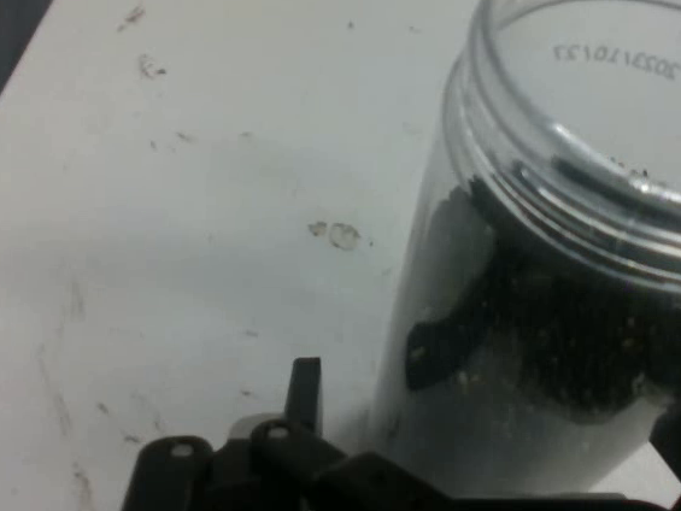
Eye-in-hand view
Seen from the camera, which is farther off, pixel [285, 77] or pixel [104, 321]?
Pixel [285, 77].

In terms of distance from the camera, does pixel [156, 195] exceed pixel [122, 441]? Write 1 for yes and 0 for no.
1

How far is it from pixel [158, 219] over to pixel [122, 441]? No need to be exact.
9cm.

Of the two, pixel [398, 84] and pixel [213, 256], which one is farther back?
Pixel [398, 84].

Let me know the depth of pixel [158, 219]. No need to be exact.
28cm.

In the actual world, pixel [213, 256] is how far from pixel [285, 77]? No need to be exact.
10cm.

